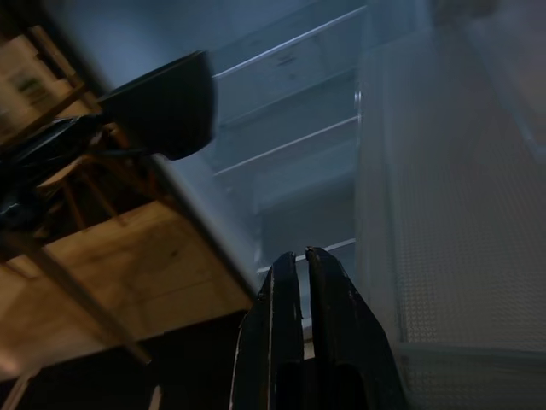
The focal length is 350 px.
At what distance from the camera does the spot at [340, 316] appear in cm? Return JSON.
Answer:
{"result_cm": 7.4}
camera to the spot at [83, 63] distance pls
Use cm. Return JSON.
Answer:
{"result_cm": 46.6}
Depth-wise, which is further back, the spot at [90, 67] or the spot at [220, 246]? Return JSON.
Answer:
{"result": "spot at [220, 246]"}
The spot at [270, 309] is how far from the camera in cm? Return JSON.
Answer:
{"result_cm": 7.6}
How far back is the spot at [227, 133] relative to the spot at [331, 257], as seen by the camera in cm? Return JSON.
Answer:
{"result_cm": 52.9}
